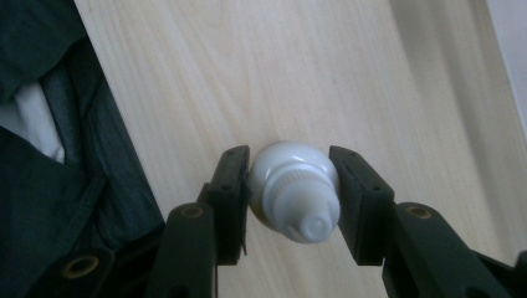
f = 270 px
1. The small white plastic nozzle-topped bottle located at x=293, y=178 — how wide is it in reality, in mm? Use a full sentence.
In reality, the small white plastic nozzle-topped bottle located at x=293, y=178 is 27 millimetres wide.
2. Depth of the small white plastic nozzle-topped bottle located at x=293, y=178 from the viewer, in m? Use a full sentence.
The camera sees the small white plastic nozzle-topped bottle located at x=293, y=178 at a depth of 0.077 metres.
